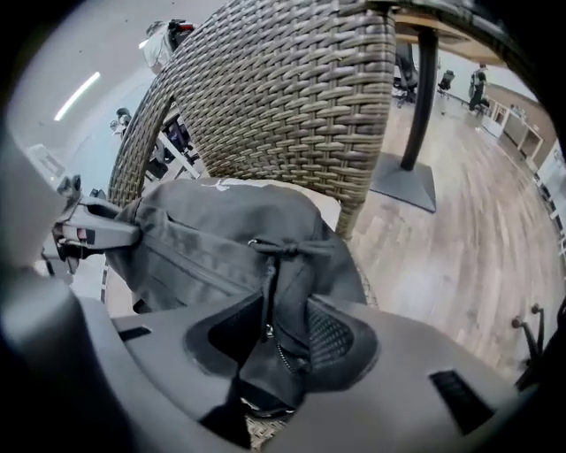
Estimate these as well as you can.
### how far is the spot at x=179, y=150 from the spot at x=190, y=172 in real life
Around 30.5 centimeters, point to point.

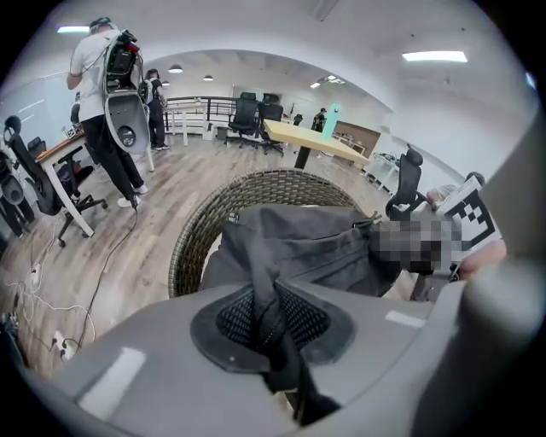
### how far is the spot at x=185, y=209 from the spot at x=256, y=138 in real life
Around 289.5 centimeters, point to point.

